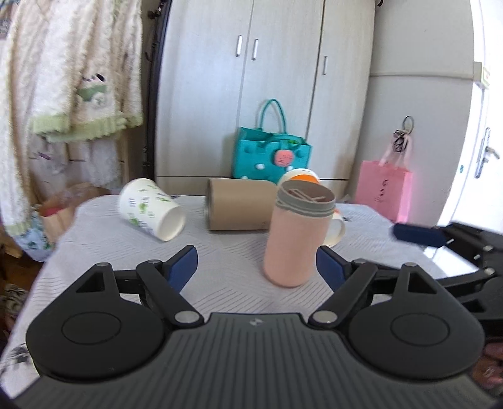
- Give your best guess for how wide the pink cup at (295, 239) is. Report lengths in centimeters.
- Roughly 5.7 cm.
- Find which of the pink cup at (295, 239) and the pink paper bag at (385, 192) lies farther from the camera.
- The pink paper bag, I'd say.
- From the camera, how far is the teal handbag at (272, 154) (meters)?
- The teal handbag at (272, 154) sits about 0.871 m away.
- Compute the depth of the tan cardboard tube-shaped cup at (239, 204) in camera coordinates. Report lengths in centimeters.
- I'd say 31.7 cm.
